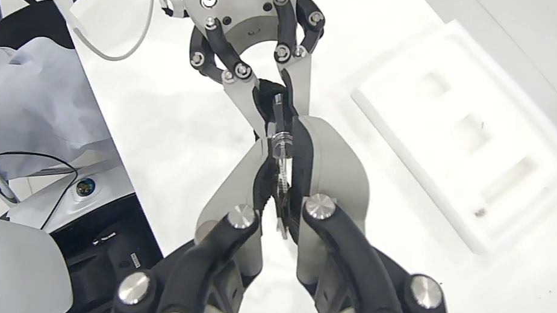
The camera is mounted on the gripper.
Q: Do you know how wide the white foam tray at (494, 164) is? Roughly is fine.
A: The white foam tray at (494, 164): about 22 cm.
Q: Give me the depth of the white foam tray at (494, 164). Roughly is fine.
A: It's about 41 cm away.
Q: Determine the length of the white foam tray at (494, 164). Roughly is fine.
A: Best guess, 32 cm.
